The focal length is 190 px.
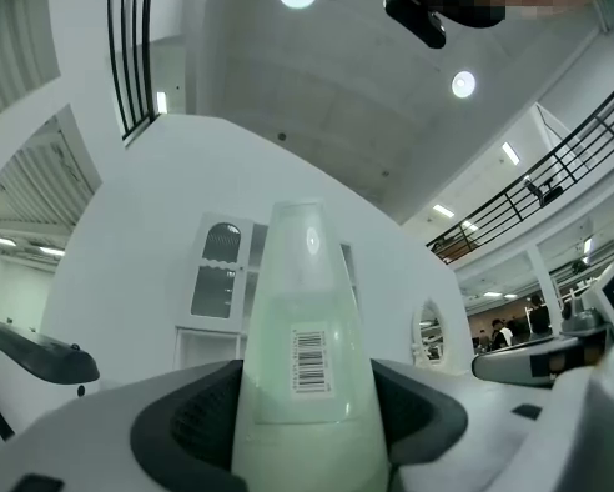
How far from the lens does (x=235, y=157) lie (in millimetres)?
1720

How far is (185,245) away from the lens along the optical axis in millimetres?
1068

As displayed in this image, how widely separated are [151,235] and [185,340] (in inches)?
28.56

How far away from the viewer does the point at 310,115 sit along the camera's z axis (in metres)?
4.096

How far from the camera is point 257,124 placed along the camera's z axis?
4126 millimetres

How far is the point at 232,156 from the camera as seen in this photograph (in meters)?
1.719

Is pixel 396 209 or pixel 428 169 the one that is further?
pixel 396 209

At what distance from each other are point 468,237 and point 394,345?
4.221m

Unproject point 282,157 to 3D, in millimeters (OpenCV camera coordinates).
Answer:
(-261, -970, 1994)

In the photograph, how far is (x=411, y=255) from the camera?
1.980 meters

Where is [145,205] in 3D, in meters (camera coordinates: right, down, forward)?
(-1.148, -0.321, 1.103)

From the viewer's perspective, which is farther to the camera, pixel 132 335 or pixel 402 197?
pixel 402 197

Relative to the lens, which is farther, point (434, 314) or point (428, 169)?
point (428, 169)

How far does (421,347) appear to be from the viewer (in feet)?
4.365

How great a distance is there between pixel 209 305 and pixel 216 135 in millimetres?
1899

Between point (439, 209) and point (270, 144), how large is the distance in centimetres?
528.5

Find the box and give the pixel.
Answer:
[306,337]

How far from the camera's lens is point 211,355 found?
805 millimetres
